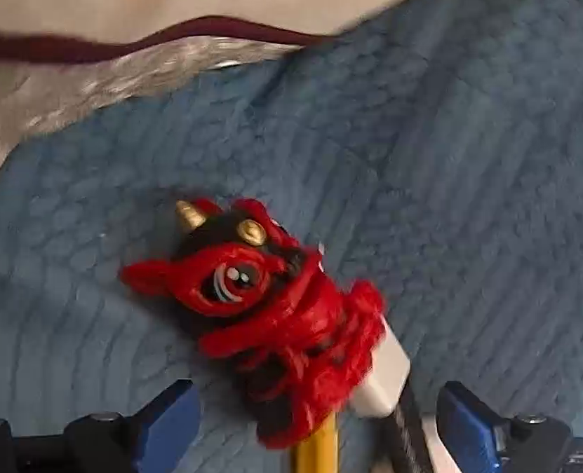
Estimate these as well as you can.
Note to self: check how much farther the surface at 447,253 is from the camera than the surface at 492,439.
[A] 29.7 inches
[B] 14.1 inches
[C] 6.7 inches
Answer: [C]
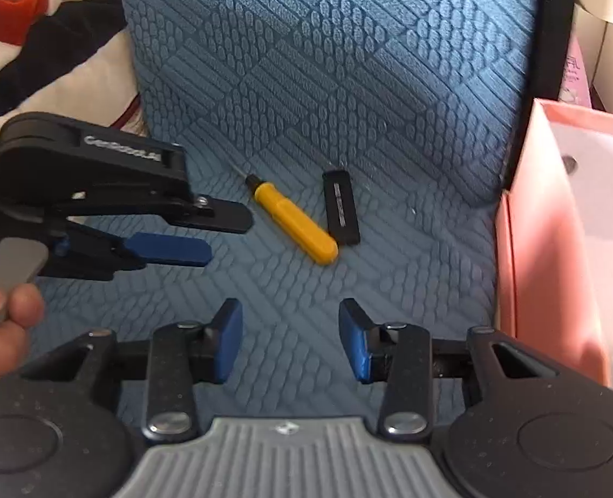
Note to self: check how much farther the surface at 190,290 is from the camera than the surface at 416,352.
[A] 34.4 inches
[B] 16.6 inches
[C] 8.0 inches
[D] 71.4 inches
Answer: [C]
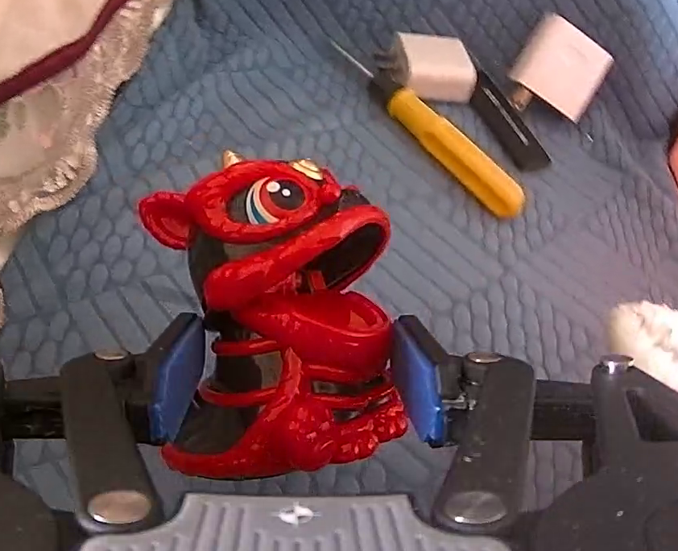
Note to self: check how much farther the surface at 423,56 is from the camera than the surface at 563,430.
[A] 9.4 inches
[B] 4.9 inches
Answer: [A]
